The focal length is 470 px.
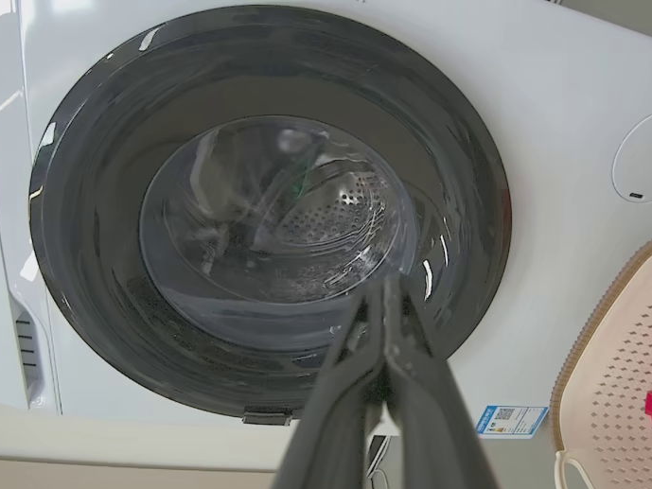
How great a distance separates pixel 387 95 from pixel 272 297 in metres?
0.305

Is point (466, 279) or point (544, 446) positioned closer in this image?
point (466, 279)

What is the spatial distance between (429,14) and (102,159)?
1.111 feet

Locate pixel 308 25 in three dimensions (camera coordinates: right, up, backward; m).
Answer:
(-0.014, 0.194, -0.418)

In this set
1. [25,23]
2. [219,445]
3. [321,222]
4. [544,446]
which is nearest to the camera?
[25,23]

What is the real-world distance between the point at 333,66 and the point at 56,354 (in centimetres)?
50.1

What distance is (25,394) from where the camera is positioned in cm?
67.0

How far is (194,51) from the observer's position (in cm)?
42.2

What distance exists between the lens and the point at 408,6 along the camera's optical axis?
43.1cm

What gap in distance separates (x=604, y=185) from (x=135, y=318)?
577 mm

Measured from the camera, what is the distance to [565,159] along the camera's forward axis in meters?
0.512

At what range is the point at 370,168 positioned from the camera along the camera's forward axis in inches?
21.01

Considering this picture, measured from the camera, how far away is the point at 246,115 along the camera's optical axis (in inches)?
18.52

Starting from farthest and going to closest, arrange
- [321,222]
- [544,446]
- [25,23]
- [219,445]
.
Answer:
[219,445] > [544,446] > [321,222] > [25,23]

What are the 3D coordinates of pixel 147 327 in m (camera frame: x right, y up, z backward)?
(-0.209, -0.098, -0.576)

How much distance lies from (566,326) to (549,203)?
21.0cm

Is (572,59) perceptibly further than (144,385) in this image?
No

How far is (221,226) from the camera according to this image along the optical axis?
57.1cm

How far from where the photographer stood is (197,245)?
573mm

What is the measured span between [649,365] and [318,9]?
0.535 m

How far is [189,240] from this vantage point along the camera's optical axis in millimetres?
567

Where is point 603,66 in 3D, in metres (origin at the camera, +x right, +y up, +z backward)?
(0.294, 0.190, -0.465)
